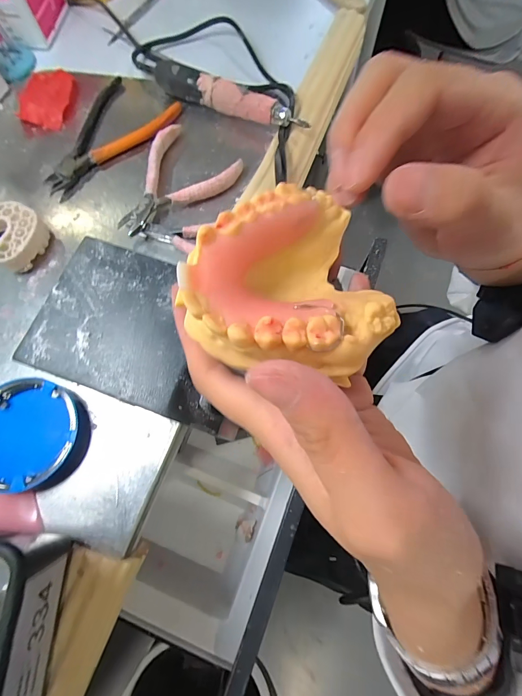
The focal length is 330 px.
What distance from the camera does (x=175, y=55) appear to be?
36.0 centimetres

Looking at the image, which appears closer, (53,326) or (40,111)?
(53,326)

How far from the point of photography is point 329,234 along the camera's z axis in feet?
0.418

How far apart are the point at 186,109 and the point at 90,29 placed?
0.160 meters

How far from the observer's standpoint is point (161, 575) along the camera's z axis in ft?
1.145

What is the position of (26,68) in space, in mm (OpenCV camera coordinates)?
(-255, -304, 359)

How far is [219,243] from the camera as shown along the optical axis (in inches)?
4.46

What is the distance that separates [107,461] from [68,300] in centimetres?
12.3

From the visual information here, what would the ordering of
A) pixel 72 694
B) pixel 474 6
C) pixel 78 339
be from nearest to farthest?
pixel 78 339 → pixel 72 694 → pixel 474 6

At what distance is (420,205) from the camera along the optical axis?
120 millimetres

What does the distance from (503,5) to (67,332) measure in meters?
1.136

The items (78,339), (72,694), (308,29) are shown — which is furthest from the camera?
(308,29)

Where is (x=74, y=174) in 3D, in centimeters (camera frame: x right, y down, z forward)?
(-17.6, -16.4, 31.3)

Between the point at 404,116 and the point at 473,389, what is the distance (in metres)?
0.225

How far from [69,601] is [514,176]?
1.086ft

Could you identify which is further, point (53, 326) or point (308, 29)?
point (308, 29)

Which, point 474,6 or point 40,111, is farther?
point 474,6

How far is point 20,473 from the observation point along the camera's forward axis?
0.755 feet

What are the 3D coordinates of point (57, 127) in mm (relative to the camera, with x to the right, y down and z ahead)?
(-208, -225, 337)

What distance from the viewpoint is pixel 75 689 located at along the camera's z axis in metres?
0.216

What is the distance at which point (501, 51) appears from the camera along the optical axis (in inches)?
32.48

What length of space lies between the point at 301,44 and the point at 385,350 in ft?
1.286

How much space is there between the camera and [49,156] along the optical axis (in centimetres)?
32.8
